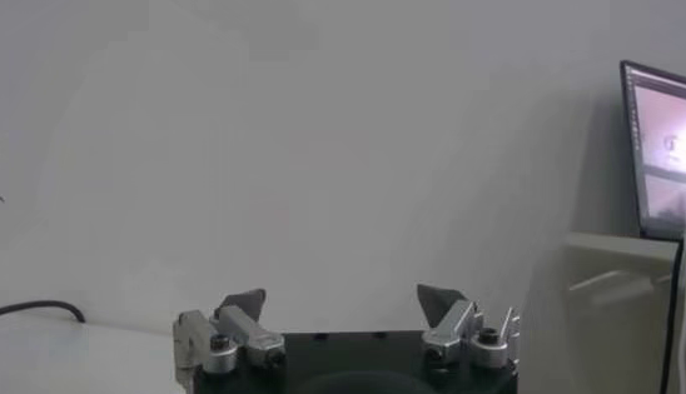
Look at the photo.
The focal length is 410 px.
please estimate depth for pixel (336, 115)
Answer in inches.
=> That's 21.0in.
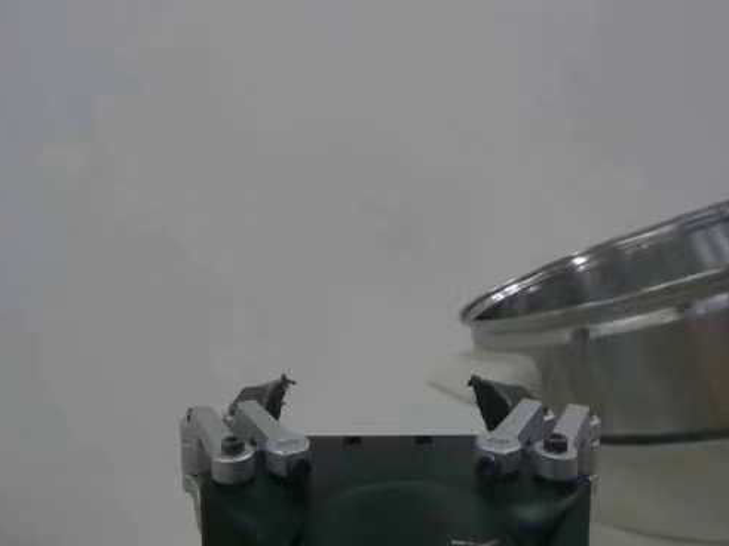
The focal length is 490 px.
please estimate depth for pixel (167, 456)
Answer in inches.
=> That's 23.5in.
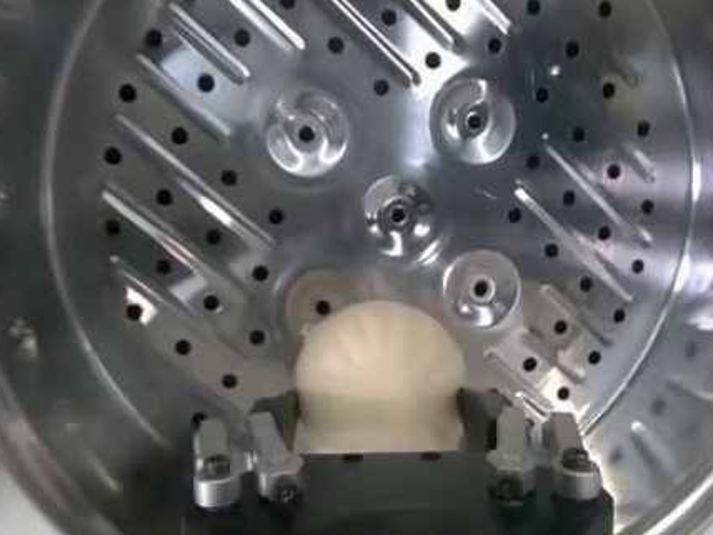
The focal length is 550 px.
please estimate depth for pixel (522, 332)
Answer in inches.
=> That's 10.1in.
